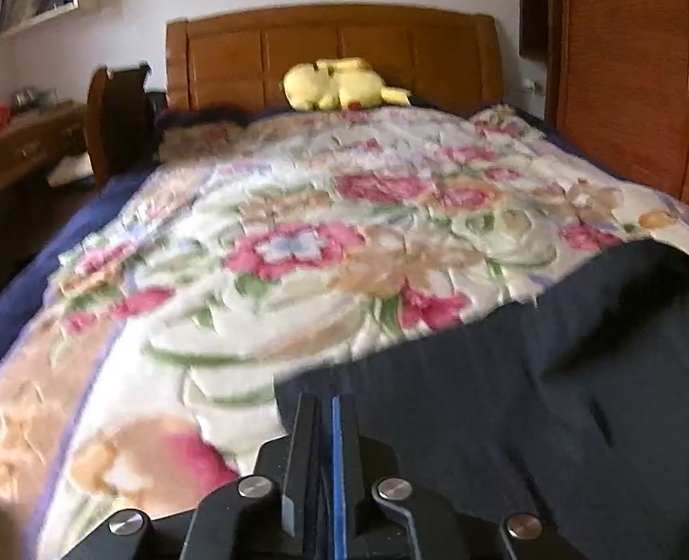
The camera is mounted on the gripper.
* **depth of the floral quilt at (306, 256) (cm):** 59.0
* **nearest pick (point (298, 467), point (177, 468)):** point (298, 467)
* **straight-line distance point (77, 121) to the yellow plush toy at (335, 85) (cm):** 108.1
